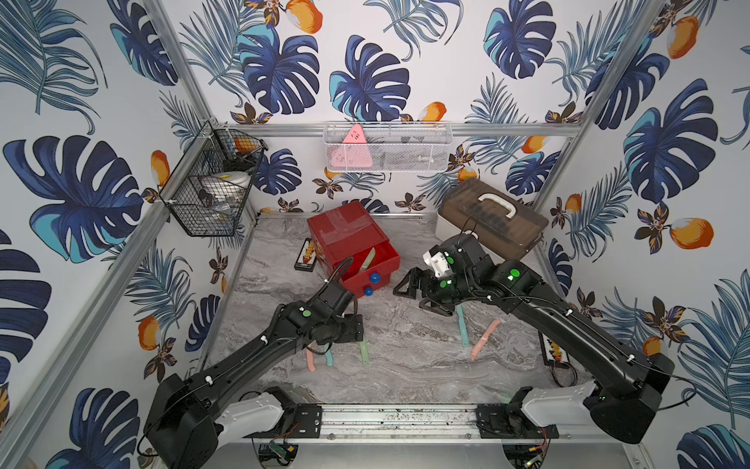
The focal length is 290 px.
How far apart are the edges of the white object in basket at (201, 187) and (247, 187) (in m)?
0.128
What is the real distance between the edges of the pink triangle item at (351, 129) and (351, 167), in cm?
11.6
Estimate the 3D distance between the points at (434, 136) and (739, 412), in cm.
91.5
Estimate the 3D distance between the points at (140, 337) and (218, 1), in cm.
82.1
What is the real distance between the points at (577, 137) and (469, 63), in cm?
44.8
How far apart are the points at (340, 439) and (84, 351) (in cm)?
56.6
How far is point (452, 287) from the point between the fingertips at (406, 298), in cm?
14.5
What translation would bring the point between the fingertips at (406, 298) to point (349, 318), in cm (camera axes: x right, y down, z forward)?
-14.1, 5.4, 2.5
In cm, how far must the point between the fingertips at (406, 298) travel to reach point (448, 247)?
20.8
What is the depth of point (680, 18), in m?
0.657
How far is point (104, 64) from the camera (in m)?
0.584
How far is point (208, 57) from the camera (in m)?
0.801
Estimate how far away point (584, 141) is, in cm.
95.8
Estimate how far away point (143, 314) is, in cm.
68.5
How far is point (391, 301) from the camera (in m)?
0.986
